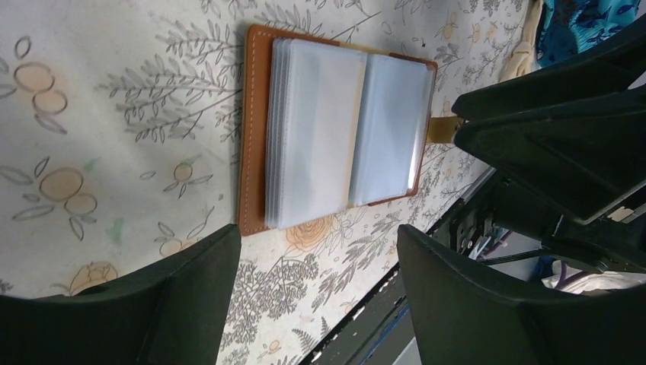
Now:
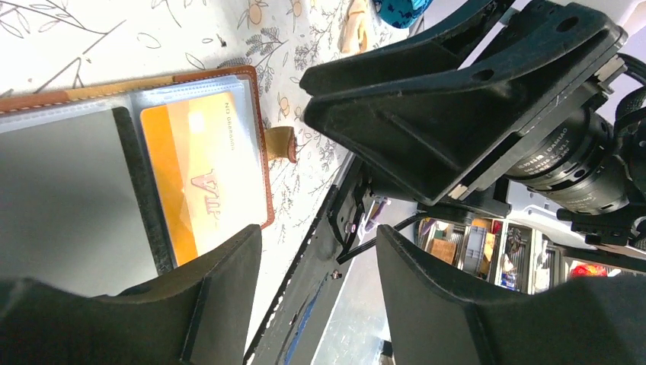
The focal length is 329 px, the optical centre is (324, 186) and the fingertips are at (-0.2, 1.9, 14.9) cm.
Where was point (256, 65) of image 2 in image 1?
[438, 67]
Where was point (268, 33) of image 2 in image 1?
[452, 47]
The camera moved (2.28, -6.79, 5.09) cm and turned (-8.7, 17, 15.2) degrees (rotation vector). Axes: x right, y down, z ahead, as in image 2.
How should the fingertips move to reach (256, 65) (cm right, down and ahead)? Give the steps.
Same point in image 1: (438, 67)
Lens distortion: small
Without the rotation = (438, 67) rotated by (8.7, -17, -15.2) degrees = (299, -1)
Disparity in y = -1 − 65 = -66 px
Pixels from centre = -1 − 186 = -187 px
Depth = (focal length × move down − pixels from centre × move ahead) ÷ disparity = (329 × (-6.79) − (-187) × 5.09) ÷ (-66) = (-2233.91 − (-951.83)) ÷ (-66) = -1282.08 ÷ (-66) = 19.4 cm
Right of the camera = (x − centre x) × depth ÷ focal length = (256 − 324) × 19.4 ÷ 329 = -4.0 cm
Down from the camera = (y − centre y) × depth ÷ focal length = (65 − 186) × 19.4 ÷ 329 = -7.1 cm
From the fingertips = (right, down, depth) − fingertips = (-4.0, -7.1, 19.4) − (-0.2, 1.9, 14.9) = (-3.8, -9.0, 4.5) cm
Would closing now pinch that exact spot? no
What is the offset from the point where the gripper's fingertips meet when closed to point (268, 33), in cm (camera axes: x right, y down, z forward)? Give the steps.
Same point in image 1: (452, 47)
Lens distortion: small
Without the rotation = (452, 47) rotated by (8.7, -17, -15.2) degrees = (308, -24)
Disparity in y = -24 − 33 = -57 px
Pixels from centre = -24 − 186 = -210 px
Depth = (focal length × move down − pixels from centre × move ahead) ÷ disparity = (329 × (-6.79) − (-210) × 5.09) ÷ (-57) = (-2233.91 − (-1068.9)) ÷ (-57) = -1165.01 ÷ (-57) = 20.4 cm
Right of the camera = (x − centre x) × depth ÷ focal length = (268 − 324) × 20.4 ÷ 329 = -3.5 cm
Down from the camera = (y − centre y) × depth ÷ focal length = (33 − 186) × 20.4 ÷ 329 = -9.5 cm
From the fingertips = (right, down, depth) − fingertips = (-3.5, -9.5, 20.4) − (-0.2, 1.9, 14.9) = (-3.3, -11.4, 5.5) cm
Would closing now pinch that exact spot? no
